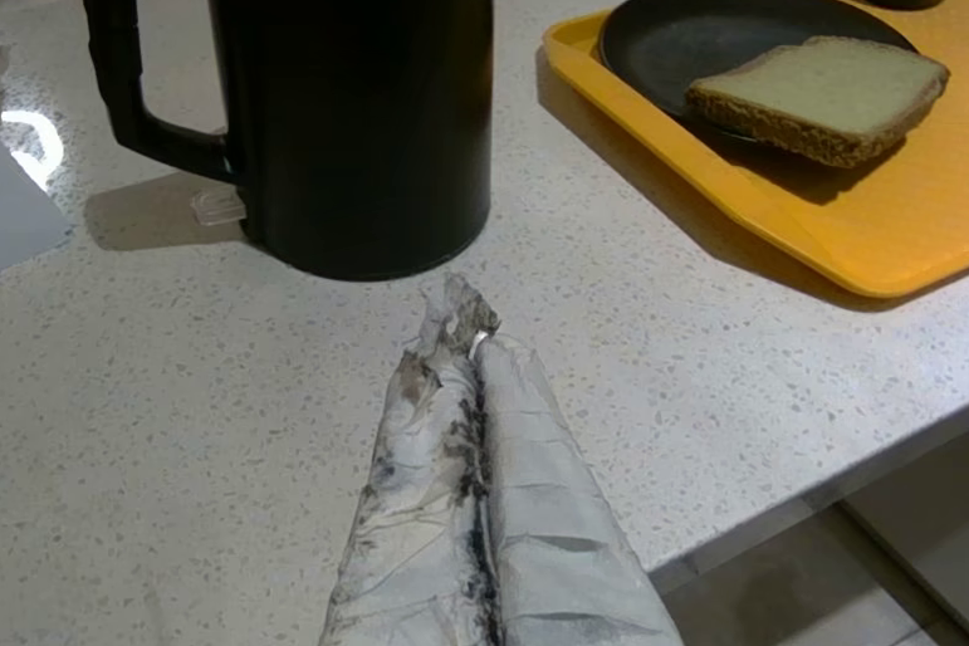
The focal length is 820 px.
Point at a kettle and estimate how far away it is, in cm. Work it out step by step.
Pixel: (352, 109)
Endpoints: (107, 113), (490, 113)
Size in the image = 490 - 107 = 383 px
Actual size: about 17.8 cm
Distance from the camera = focal length * actual size / size in the image = 820 * 17.8 / 383 = 38.1 cm
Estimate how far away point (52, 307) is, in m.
0.42
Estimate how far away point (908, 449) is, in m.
0.36
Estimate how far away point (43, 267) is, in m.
0.44
